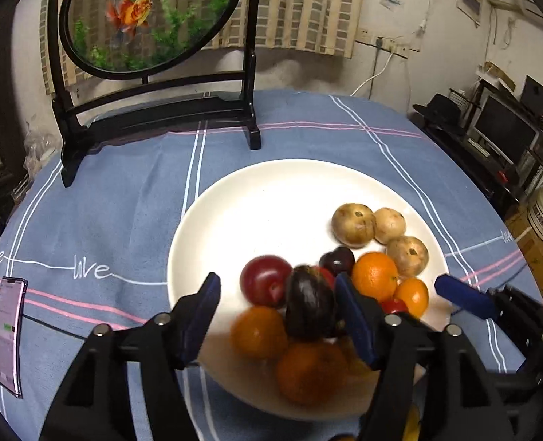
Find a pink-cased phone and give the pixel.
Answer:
(9, 329)

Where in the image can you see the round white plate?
(270, 205)

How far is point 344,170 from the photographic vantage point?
25.1 cm

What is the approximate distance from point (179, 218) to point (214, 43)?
0.773m

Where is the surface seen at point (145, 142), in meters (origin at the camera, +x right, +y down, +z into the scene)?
(-0.218, -0.134, 0.326)

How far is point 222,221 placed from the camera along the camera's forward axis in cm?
20.9

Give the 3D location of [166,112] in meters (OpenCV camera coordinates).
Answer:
(-0.175, -0.179, 0.313)

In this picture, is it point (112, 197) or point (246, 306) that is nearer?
point (246, 306)

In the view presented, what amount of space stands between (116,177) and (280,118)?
0.982ft

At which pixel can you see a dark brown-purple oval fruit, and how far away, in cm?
(308,307), 10.9 cm

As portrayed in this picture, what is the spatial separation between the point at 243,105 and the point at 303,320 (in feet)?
1.124

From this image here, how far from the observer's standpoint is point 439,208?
0.839 feet

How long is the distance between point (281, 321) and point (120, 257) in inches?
6.67

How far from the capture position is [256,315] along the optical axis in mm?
128

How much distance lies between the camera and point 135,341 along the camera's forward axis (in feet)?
0.209

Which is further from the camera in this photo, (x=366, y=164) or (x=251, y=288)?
(x=366, y=164)

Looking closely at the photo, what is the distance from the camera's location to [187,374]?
128 millimetres

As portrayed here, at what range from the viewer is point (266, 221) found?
0.735 ft

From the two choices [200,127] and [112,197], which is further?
[200,127]

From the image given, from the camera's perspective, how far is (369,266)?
0.510 ft
